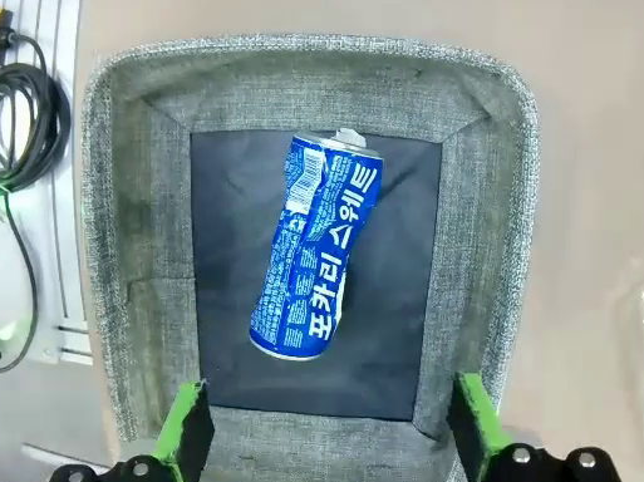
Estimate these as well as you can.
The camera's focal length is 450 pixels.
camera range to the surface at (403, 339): 29.9 centimetres
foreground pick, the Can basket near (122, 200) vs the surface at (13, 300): the Can basket near (122, 200)
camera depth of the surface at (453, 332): 28.6 centimetres
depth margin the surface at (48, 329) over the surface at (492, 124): 23.5 centimetres
